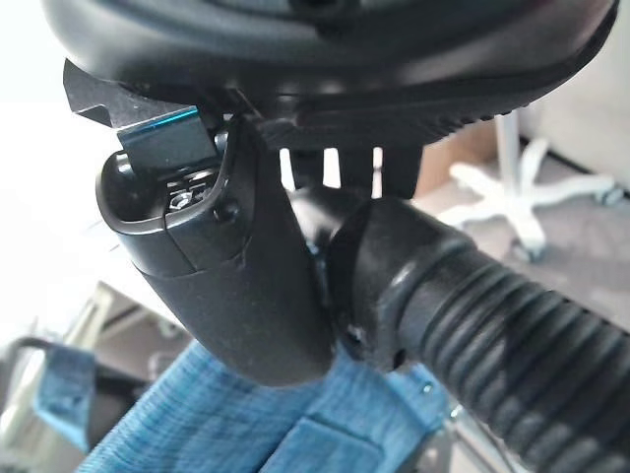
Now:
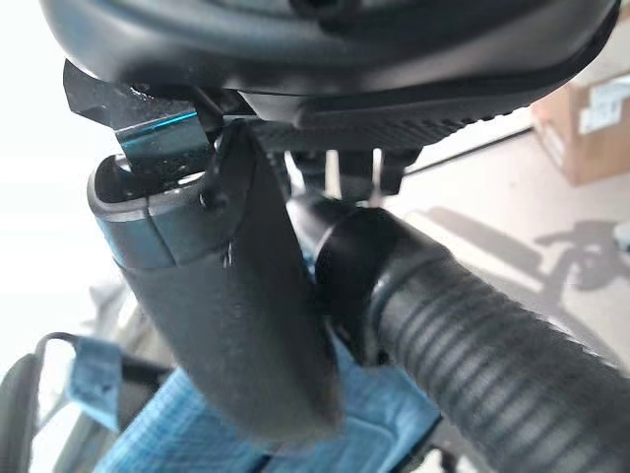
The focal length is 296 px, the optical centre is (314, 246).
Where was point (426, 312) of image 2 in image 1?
moved
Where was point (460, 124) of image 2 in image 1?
on the gripper
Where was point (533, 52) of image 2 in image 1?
on the gripper
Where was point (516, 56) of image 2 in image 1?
on the gripper
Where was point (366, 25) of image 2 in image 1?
on the gripper
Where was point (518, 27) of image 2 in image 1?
on the gripper
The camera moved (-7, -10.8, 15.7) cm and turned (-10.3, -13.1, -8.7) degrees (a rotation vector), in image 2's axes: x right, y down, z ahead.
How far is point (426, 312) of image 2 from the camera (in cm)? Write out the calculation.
Match in image 1: it moved, so can't triangulate
Depth ≈ 8.0 cm
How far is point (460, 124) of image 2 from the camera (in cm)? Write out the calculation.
Match in image 1: it moves with the camera, so can't triangulate
Depth ≈ 7.6 cm
